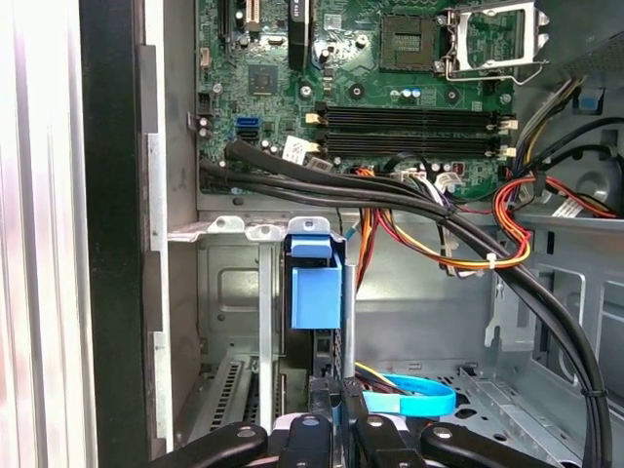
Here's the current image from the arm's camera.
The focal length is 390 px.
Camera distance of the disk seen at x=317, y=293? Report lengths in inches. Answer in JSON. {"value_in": 6.4}
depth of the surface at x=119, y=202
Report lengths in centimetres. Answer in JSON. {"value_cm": 13.9}
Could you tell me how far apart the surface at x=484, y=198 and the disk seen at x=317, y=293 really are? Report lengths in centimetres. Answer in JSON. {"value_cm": 20.0}
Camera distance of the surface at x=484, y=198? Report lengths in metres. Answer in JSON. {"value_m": 0.302}
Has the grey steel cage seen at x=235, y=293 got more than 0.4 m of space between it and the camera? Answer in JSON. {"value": false}
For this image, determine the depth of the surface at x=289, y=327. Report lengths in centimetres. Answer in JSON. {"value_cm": 16.8}
